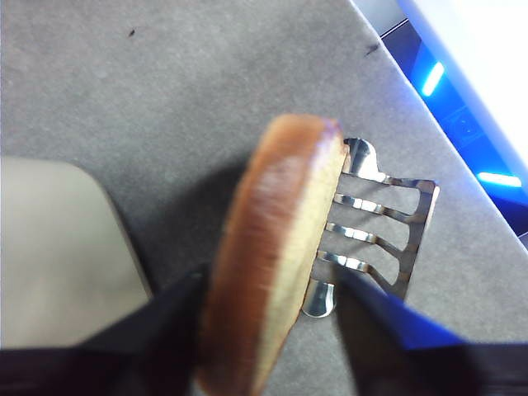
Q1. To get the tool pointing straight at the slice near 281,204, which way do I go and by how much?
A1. 0 centimetres right, then 4 centimetres up

